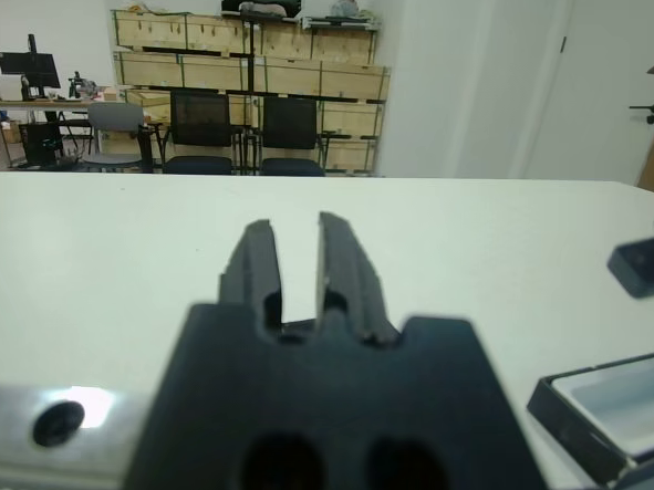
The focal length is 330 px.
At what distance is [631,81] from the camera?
2.357 metres

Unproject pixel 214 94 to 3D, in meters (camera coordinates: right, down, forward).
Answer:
(-0.923, -1.231, 2.648)

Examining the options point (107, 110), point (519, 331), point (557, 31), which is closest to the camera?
point (519, 331)

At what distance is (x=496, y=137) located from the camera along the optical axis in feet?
10.126

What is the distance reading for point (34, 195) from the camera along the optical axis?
0.438 m

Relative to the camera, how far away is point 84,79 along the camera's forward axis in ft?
9.472

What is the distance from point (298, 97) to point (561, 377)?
3.062 m

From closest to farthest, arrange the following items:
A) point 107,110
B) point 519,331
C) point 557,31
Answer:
point 519,331, point 107,110, point 557,31

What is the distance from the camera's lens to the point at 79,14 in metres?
2.826

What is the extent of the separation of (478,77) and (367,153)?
3.665ft

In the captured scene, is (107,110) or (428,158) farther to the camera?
(428,158)

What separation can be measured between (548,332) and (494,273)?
0.089 m

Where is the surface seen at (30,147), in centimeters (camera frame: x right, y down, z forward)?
(-286.3, -94.4, 299.5)

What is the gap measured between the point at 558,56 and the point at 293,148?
238.0cm

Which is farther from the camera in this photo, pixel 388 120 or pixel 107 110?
pixel 388 120

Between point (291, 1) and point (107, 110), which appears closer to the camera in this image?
point (107, 110)

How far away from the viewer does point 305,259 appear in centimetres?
33.3

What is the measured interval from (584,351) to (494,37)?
3.361 metres

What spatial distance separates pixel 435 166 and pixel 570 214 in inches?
110.45

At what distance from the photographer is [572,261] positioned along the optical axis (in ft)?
1.243

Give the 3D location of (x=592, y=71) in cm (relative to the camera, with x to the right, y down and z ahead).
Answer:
(206.1, -135.0, 258.7)

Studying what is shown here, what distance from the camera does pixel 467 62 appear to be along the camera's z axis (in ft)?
9.406

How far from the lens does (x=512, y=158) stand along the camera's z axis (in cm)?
316.3
